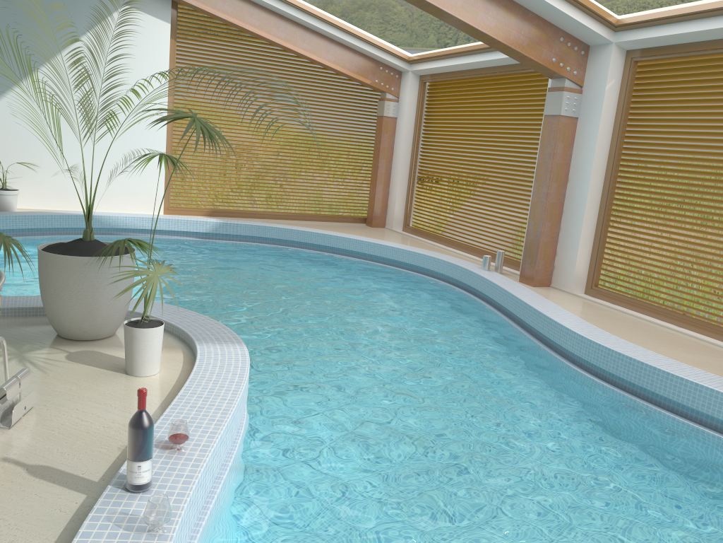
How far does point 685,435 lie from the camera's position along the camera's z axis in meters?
4.59

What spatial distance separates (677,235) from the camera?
7160 millimetres

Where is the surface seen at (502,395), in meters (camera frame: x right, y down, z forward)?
(1.12, 0.99, 5.00)

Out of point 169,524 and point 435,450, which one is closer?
point 169,524

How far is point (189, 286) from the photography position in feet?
24.4

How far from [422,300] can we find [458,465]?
167 inches

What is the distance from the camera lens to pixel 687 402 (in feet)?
15.8

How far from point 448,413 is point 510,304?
3.04 m

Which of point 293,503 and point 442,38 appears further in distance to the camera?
point 442,38

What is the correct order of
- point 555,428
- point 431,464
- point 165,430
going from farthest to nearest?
point 555,428 → point 431,464 → point 165,430

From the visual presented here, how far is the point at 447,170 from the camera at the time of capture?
11.5 meters

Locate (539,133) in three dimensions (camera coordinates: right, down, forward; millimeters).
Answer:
(2627, -2024, 9227)

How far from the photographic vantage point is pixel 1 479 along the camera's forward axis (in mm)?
2724

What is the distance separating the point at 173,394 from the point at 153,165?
806cm

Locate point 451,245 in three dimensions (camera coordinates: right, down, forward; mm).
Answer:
(1569, -449, 10910)

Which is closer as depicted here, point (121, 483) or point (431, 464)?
point (121, 483)

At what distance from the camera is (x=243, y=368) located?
4087mm

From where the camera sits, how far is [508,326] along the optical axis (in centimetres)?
712

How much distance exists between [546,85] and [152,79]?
645 cm

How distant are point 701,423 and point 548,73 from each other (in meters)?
4.66

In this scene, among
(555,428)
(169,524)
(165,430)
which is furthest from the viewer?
(555,428)

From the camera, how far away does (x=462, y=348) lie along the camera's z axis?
6.11 m

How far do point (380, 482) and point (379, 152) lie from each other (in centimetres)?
951
